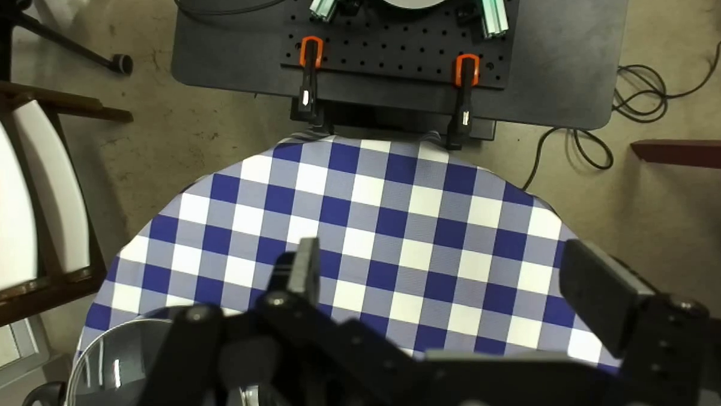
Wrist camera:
Taking the point at (x=360, y=205) as the closer one, how much farther is the point at (x=564, y=212)? Report lengths in centimeters. The depth of the point at (x=564, y=212) minus the depth of the point at (x=360, y=205) comes out to 69.2 cm.
Let me check the distance from the point at (x=360, y=205) to the point at (x=564, y=212). Report lengths in centimeters. As the crow flies, the point at (x=360, y=205) to the point at (x=564, y=212) is 93.4 cm.
is the point at (x=511, y=130) closer than 200 cm to the camera Yes.
How far from the camera would you say the point at (x=231, y=60) is? Report lengths in centimeters. Seen from the camera, the point at (x=231, y=60) lies at a depth of 63.4 cm.
